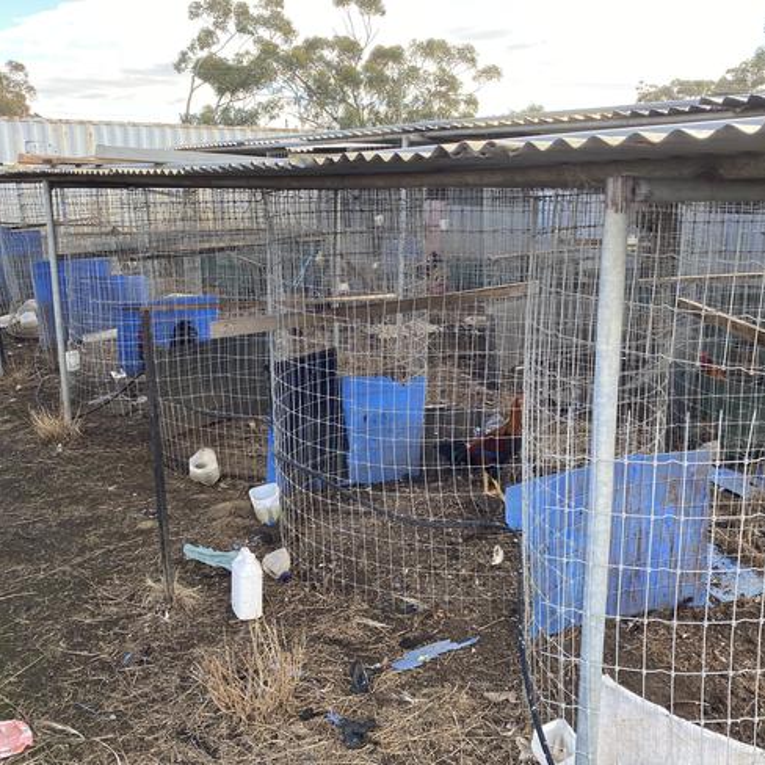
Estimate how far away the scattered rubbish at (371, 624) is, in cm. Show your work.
Opposite edges: (354, 618), (389, 628)
Real size: about 18.8 cm
Apparent size = sqrt((389 - 354)^2 + (628 - 618)^2) = 36 px
Focal length: about 750 px
Distance from the camera = focal length * real size / apparent size = 750 * 18.8 / 36 = 391.7 cm
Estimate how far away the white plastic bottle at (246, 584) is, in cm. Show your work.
Opposite edges: (247, 547), (246, 621)
Real size: about 38.1 cm
Apparent size = sqrt((247 - 246)^2 + (621 - 547)^2) = 74 px
Distance from the camera = focal length * real size / apparent size = 750 * 38.1 / 74 = 386.1 cm
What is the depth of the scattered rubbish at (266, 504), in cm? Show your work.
Opposite edges: (266, 482), (266, 525)
Real size: about 28.1 cm
Apparent size = 525 - 482 = 43 px
Distance from the camera = focal length * real size / apparent size = 750 * 28.1 / 43 = 490.1 cm
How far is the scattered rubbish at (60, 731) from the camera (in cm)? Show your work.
Opposite edges: (34, 723), (85, 737)
Real size: about 22.2 cm
Apparent size = sqrt((85 - 34)^2 + (737 - 723)^2) = 53 px
Distance from the camera = focal length * real size / apparent size = 750 * 22.2 / 53 = 314.2 cm
